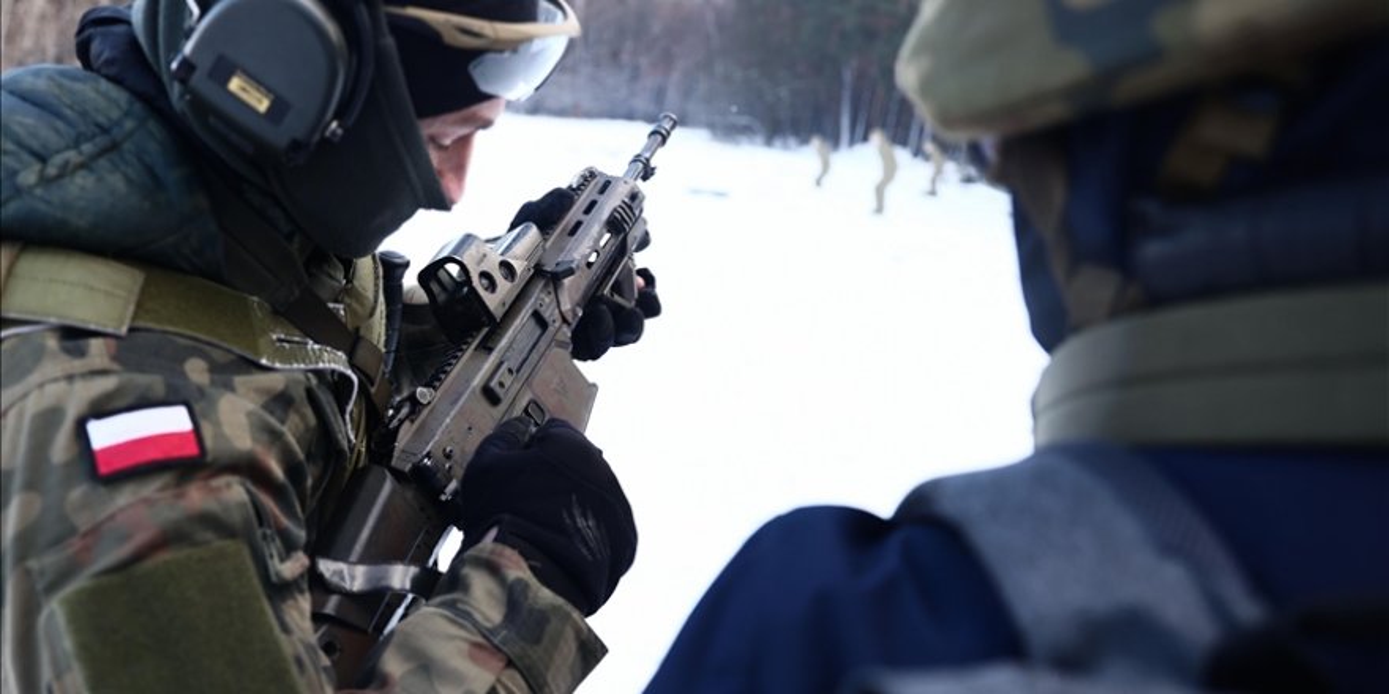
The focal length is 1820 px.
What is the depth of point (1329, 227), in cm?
87.7
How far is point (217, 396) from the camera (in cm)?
132.1
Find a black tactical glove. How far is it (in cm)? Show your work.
Location: (551, 508)
Opposite edges: (486, 437), (616, 587)
Span in pixels = √((616 − 486)² + (587 − 437)²) = 198 px
True span ≈ 16.7 cm
Distance = focal length × true span ÷ span in pixels = 1820 × 16.7 ÷ 198 = 153.5 cm
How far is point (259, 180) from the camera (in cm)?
140.7
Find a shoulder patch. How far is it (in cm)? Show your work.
Location: (142, 440)
Opposite edges: (87, 445), (198, 432)
Span in pixels = √((198 − 87)² + (445 − 432)²) = 112 px
True span ≈ 7.8 cm
Distance = focal length × true span ÷ span in pixels = 1820 × 7.8 ÷ 112 = 126.8 cm
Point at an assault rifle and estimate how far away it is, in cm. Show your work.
Location: (472, 398)
Opposite edges: (321, 644), (662, 114)
Span in pixels = √((662 − 321)² + (644 − 114)²) = 630 px
True span ≈ 58.6 cm
Distance = focal length × true span ÷ span in pixels = 1820 × 58.6 ÷ 630 = 169.3 cm
